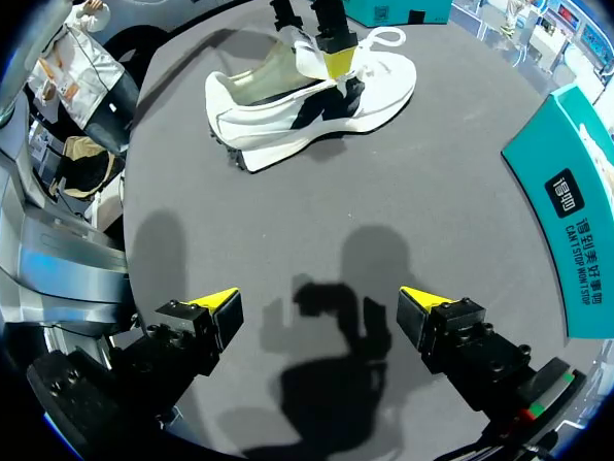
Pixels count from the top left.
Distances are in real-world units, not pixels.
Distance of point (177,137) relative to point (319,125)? 0.263 metres.
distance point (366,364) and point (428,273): 0.118 metres.
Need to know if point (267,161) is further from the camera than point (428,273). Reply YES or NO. YES.
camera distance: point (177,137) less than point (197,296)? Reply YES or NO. NO.
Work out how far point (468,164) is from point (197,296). 0.391 metres.
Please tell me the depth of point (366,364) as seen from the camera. 0.194 metres.
